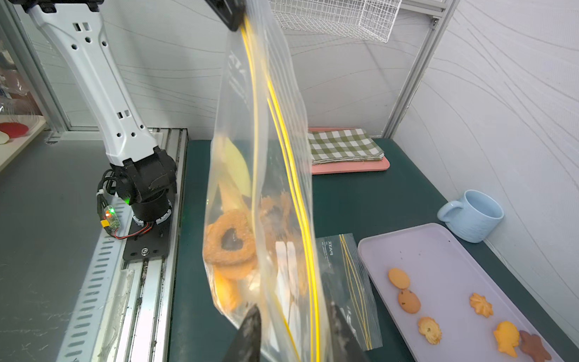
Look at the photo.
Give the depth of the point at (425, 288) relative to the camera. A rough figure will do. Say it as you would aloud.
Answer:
four hundred eighty-seven millimetres
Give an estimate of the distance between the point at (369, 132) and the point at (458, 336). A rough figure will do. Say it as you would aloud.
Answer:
six hundred seventy-four millimetres
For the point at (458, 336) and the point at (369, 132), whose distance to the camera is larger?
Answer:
the point at (369, 132)
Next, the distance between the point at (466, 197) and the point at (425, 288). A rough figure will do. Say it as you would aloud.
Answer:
two hundred eighty-one millimetres
